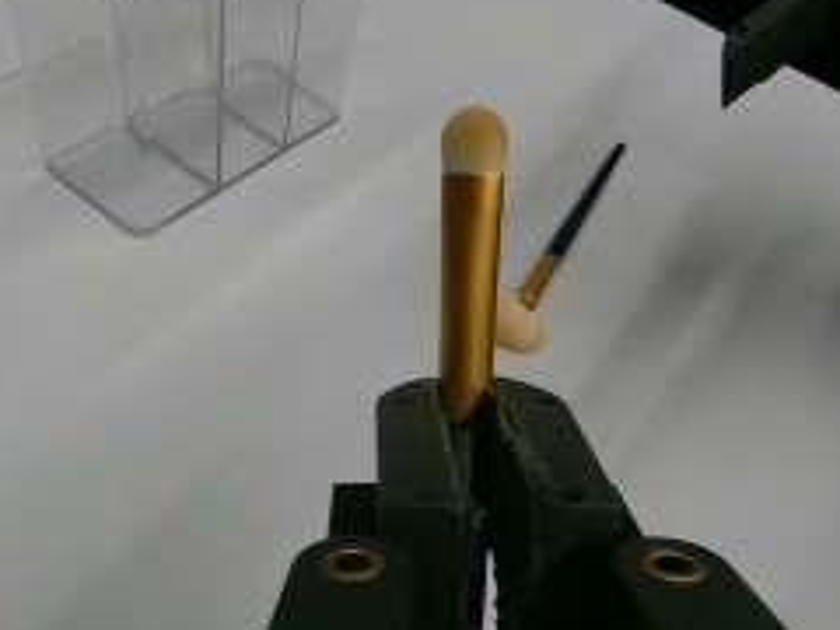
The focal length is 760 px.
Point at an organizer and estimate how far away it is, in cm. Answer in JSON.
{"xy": [183, 68], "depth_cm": 26.1}
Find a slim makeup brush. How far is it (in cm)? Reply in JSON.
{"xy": [519, 323], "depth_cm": 30.5}
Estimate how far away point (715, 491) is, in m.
0.291
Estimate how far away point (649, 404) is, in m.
0.307
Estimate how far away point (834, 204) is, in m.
0.410
